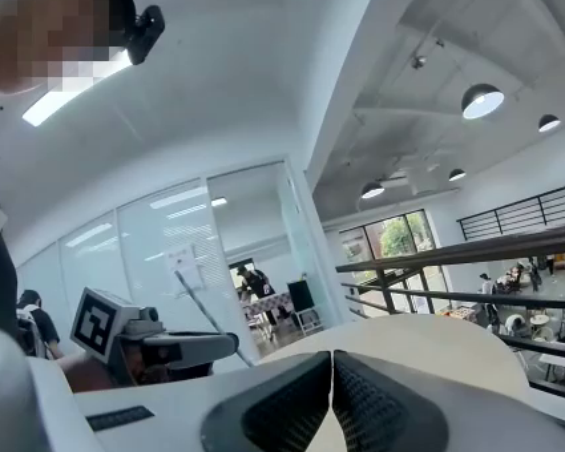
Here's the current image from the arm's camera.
Where along the depth axis is the spot at pixel (313, 61), counting from the camera? Give it in centimeters. Number only. -> 139
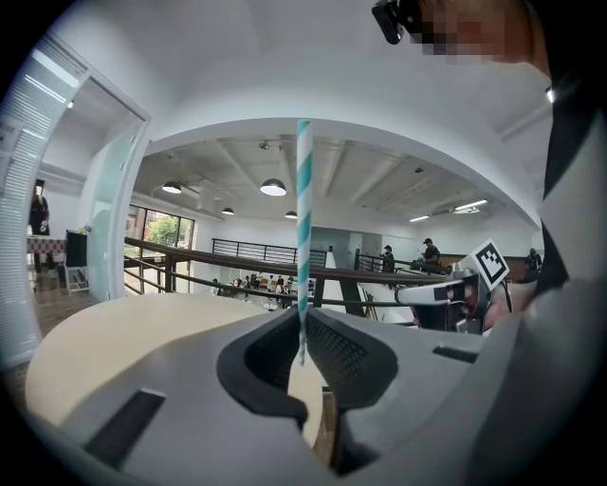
Where along the depth axis is the spot at pixel (342, 259), counting from the camera? Give it in centimeters. Number only. -> 682
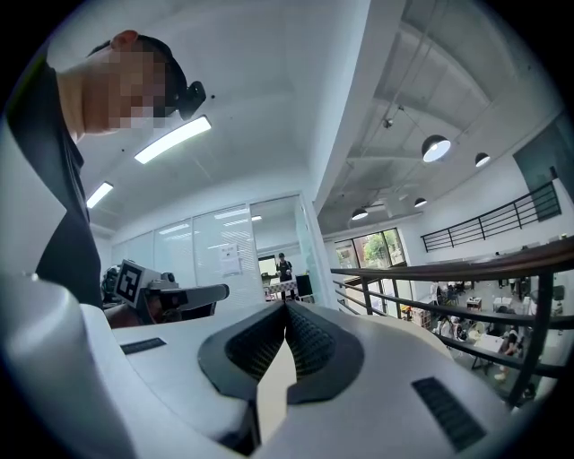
Where along the depth axis is the spot at pixel (205, 307), counting from the camera? Give it in centimeters. Number only. -> 19
